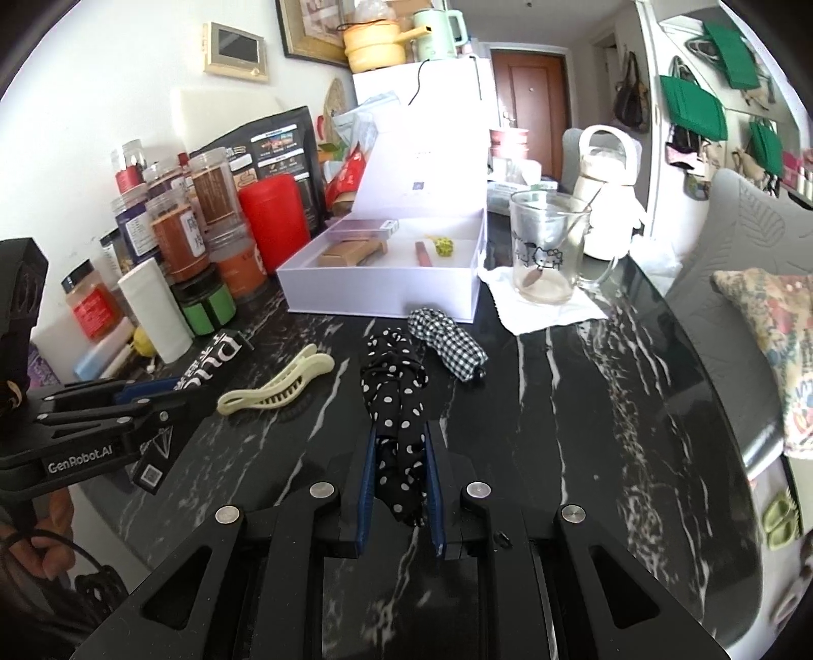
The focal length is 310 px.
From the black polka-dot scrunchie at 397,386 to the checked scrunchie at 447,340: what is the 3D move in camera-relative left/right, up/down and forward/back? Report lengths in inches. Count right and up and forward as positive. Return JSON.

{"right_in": 1.6, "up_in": 0.8, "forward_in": 4.9}

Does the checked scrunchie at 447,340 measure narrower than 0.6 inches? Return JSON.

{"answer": false}

